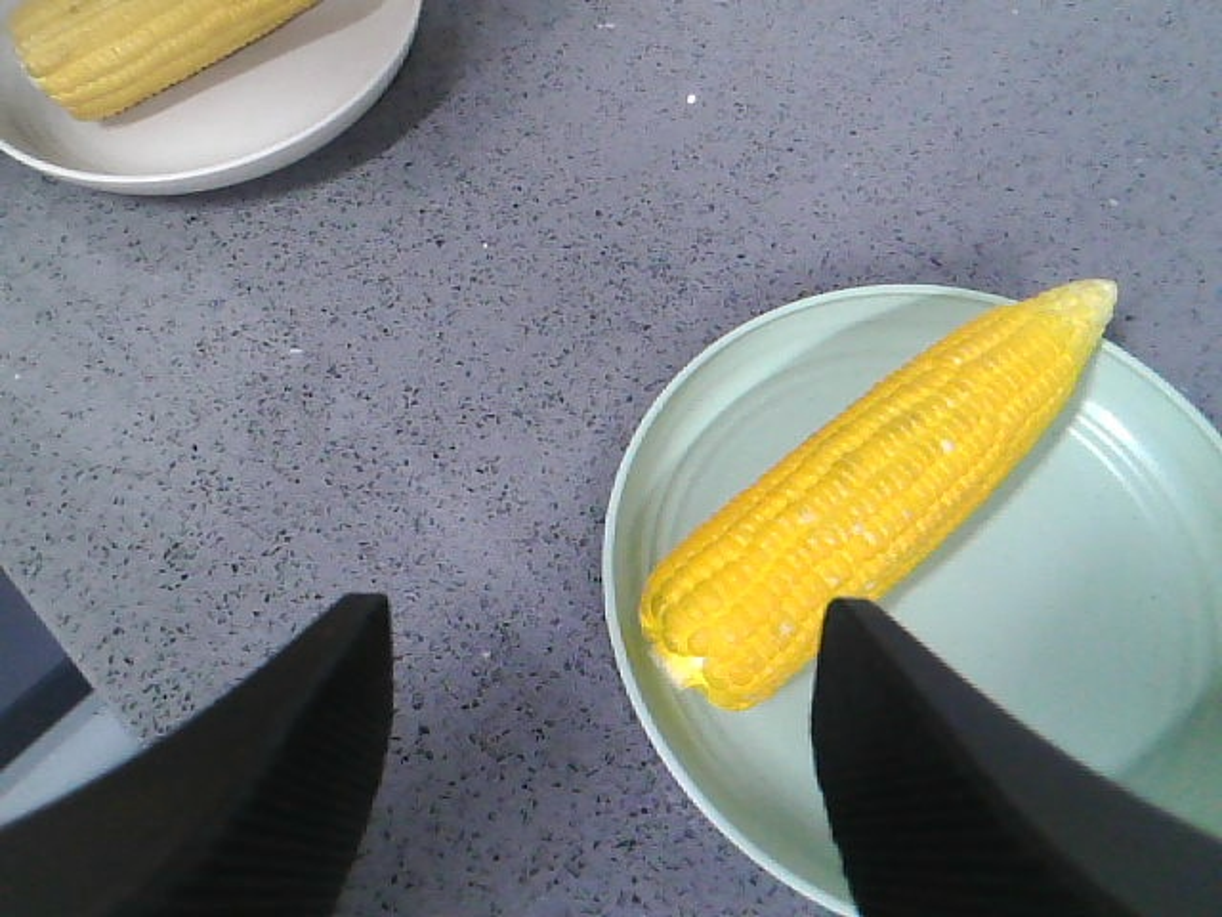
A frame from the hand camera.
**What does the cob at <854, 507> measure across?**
~0.05 metres

